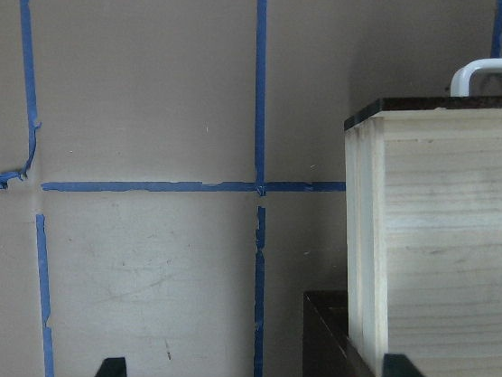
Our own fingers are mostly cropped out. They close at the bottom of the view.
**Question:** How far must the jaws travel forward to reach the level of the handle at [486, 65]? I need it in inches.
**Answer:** 6.5 inches

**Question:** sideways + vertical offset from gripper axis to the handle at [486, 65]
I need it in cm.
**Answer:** right: 18.3 centimetres / up: 15.1 centimetres

